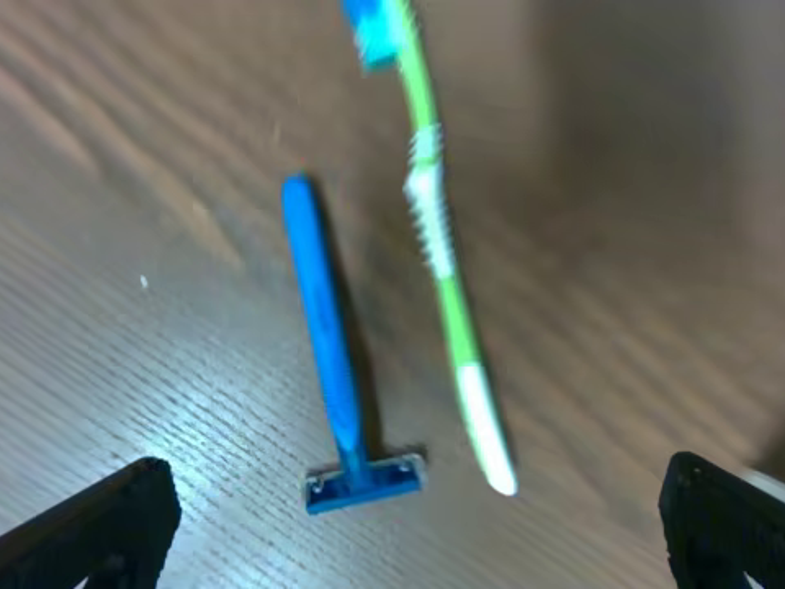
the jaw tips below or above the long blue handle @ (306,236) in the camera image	below
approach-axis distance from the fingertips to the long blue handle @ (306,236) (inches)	4
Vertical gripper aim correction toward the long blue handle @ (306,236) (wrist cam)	up
